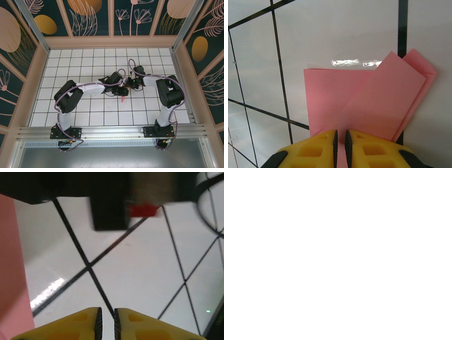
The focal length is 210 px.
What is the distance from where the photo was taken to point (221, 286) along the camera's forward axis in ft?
1.071

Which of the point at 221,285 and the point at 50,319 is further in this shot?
the point at 221,285

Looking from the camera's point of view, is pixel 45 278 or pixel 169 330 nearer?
pixel 169 330

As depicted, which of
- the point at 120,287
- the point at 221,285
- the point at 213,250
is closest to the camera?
the point at 120,287

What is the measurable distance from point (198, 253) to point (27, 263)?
0.211 meters

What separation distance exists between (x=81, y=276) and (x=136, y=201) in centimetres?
11.4

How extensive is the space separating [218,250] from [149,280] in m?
0.160

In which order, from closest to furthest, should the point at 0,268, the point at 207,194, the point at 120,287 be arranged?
the point at 0,268
the point at 120,287
the point at 207,194

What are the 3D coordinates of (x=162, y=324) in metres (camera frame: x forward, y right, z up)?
(0.075, 0.017, -0.023)

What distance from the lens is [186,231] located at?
0.783 feet

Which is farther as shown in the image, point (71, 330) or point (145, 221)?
point (145, 221)

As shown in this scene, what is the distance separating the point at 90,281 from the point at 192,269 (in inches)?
6.00

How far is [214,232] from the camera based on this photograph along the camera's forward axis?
0.288 meters

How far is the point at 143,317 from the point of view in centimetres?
8.1

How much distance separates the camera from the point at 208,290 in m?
0.298

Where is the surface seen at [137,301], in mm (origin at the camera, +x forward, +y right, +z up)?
(196, 23, -41)

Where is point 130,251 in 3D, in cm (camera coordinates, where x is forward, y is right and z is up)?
(18.1, 1.6, 0.4)

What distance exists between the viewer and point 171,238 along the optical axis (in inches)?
8.71

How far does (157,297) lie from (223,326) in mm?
172

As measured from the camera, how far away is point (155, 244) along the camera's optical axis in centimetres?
20.3

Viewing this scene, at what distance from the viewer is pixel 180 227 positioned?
9.07 inches

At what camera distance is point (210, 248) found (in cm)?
28.7

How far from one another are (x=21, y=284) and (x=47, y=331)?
0.198ft
